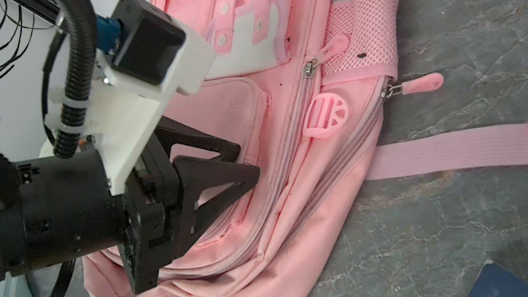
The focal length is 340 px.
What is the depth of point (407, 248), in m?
0.230
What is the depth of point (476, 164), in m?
0.224
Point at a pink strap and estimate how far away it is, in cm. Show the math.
Position in the image: (507, 144)
Edge pixels: (460, 130), (464, 168)
Span in the image = sqrt((464 - 460)^2 + (168 - 130)^2) = 38 px
Actual span ≈ 2.5 cm
Depth = focal length * actual span / span in the image = 340 * 2.5 / 38 = 22.4 cm
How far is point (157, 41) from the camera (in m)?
0.164
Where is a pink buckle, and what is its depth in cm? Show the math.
Position in the image: (328, 112)
Edge pixels: (317, 138), (335, 94)
Span in the image = sqrt((335 - 317)^2 + (138 - 94)^2) = 48 px
Actual span ≈ 3.4 cm
Depth = focal length * actual span / span in the image = 340 * 3.4 / 48 = 24.1 cm
